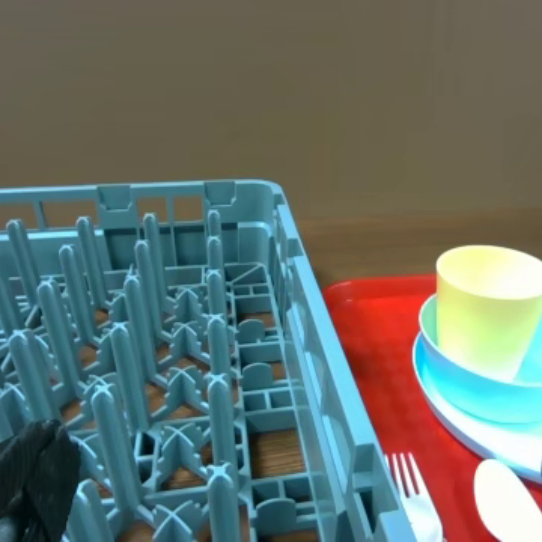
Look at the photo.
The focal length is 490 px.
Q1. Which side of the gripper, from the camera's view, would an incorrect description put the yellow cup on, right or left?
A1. left

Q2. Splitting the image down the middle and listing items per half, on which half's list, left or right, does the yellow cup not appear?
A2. left

